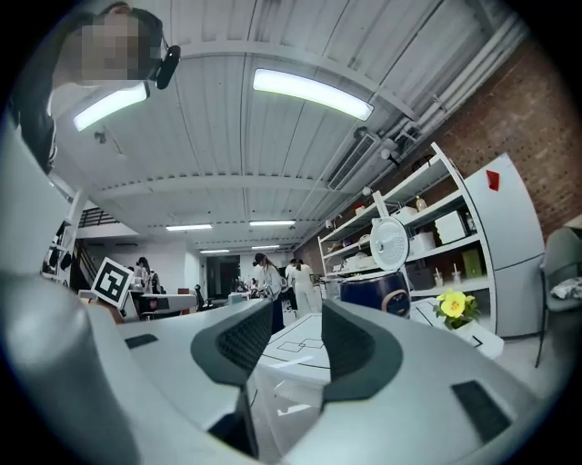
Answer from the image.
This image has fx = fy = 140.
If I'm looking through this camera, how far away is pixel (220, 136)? around 58.8 in
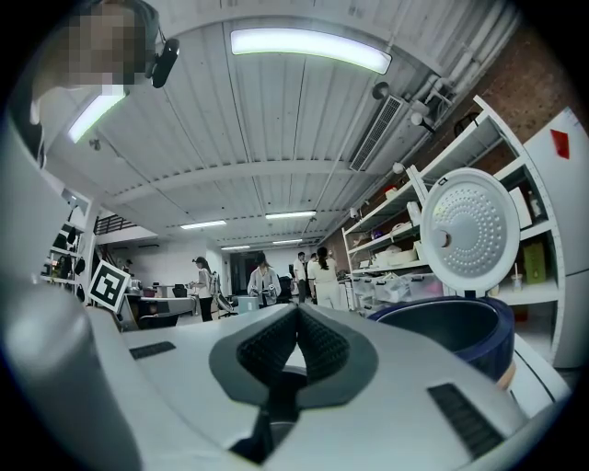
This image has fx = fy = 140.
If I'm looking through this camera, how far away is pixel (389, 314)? around 10.3 in
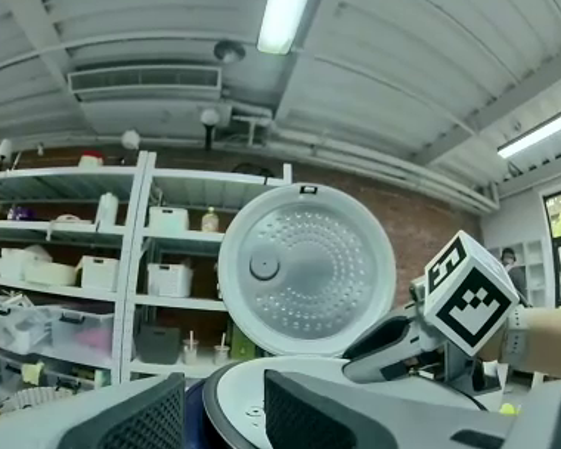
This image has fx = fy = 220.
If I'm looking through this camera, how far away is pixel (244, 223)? around 13.2 in
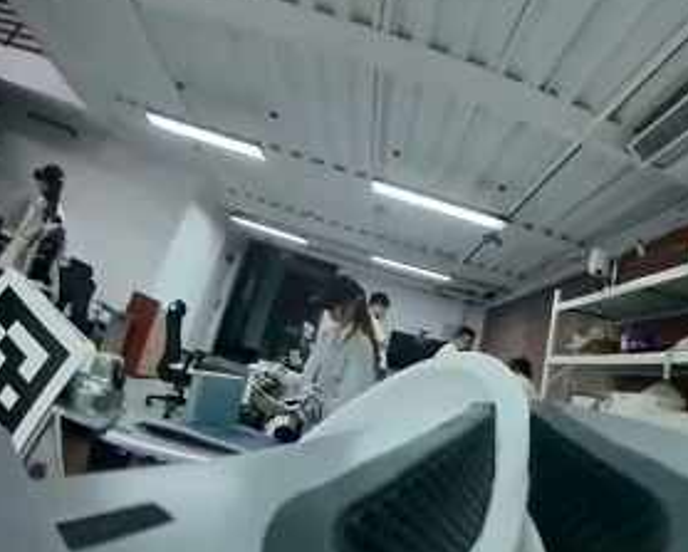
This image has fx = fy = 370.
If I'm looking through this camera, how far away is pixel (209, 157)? around 195.0 in
